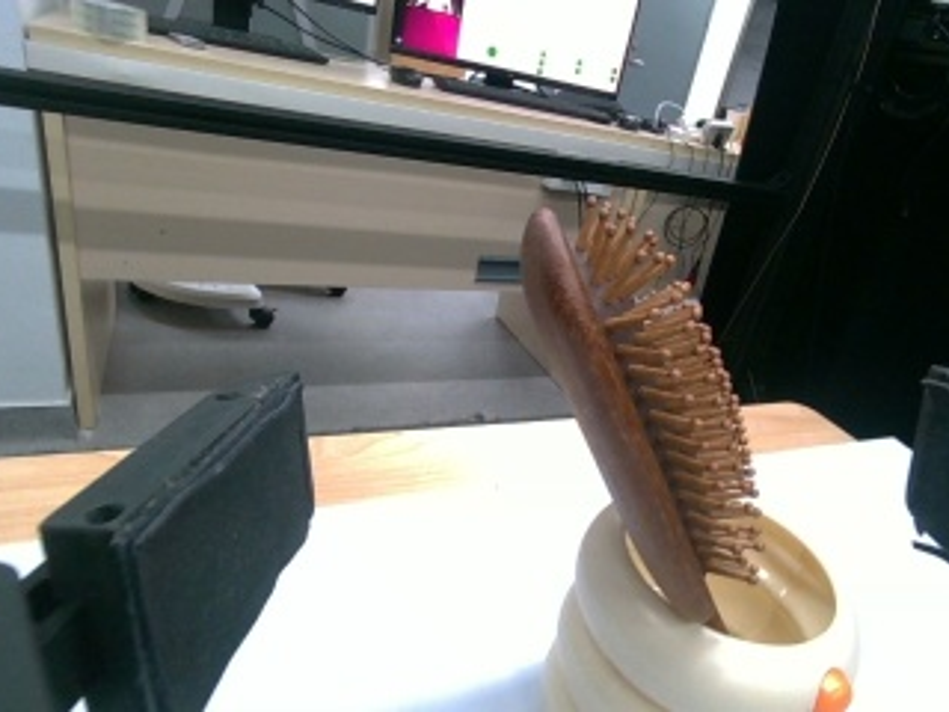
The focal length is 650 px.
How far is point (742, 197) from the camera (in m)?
1.318
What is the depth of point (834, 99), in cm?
126.8
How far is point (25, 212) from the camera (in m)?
1.065
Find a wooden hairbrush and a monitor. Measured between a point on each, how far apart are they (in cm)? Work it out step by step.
Wooden hairbrush: at (633, 357), depth ≈ 14.8 cm
Monitor: at (550, 43), depth ≈ 162.4 cm
Gap in the image plane ≈ 79.3 cm
Depth gap = 162.4 − 14.8 = 147.6 cm
Total distance = √(gap in the image plane² + depth gap²) = √(79.3² + 147.6²) = 167.6 cm
